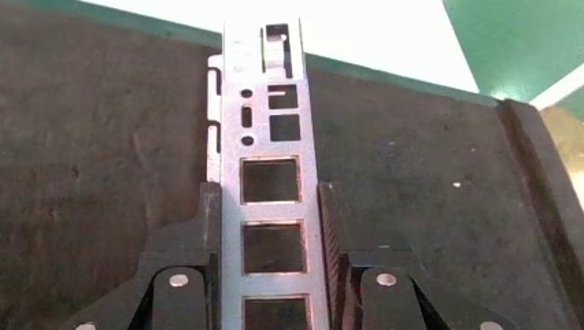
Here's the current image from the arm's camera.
- how far apart the spot at pixel (x=6, y=154) and the spot at pixel (x=36, y=65)
I need it in cm. Round it. Leave out the unit.
= 3
- In three-dimensional space, how far apart are the spot at pixel (x=250, y=108) and the spot at pixel (x=13, y=63)? I need it in cm. Round it. Leave out the unit.
= 8
- For this image, determine the depth of the spot at pixel (x=140, y=226). I need it in cm. Round it. Leave out the unit.
= 18
- Along the viewing direction, how far away is the spot at pixel (x=98, y=230)? I need it in cm. Round it. Leave out the unit.
= 17
- If you stretched a string from the spot at pixel (x=232, y=63) straight to the spot at pixel (x=98, y=230), how long would it be? I need it in cm. Round it. Leave out the unit.
= 7
- How far from the camera would you say the spot at pixel (x=13, y=63) is? I need it in cm. Round it. Leave out the unit.
= 18
